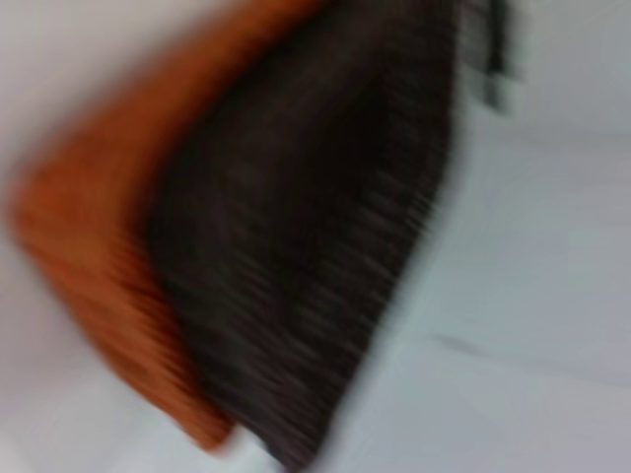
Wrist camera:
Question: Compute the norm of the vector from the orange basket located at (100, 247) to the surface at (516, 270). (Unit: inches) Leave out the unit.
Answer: 26.5

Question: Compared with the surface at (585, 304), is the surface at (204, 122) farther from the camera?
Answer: No.

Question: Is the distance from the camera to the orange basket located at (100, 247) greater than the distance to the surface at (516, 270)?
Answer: No.

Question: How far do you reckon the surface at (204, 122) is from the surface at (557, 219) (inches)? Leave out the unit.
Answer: 28.1

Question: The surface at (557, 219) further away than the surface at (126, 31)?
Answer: Yes.

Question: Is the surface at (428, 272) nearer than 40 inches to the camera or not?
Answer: Yes.

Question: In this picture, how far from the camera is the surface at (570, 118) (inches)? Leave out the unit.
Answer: 33.4

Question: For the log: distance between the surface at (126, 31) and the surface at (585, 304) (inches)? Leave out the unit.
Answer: 24.5

